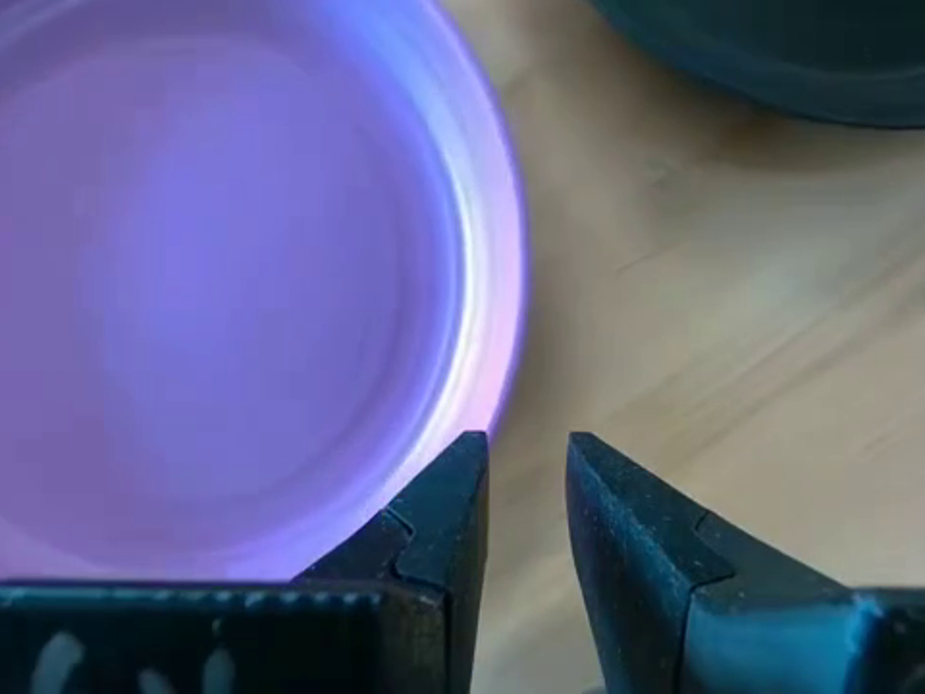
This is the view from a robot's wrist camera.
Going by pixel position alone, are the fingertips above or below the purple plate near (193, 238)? Below.
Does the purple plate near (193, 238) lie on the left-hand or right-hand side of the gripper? Left.
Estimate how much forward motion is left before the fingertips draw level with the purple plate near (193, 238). 76 millimetres.
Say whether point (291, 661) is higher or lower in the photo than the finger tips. Lower.
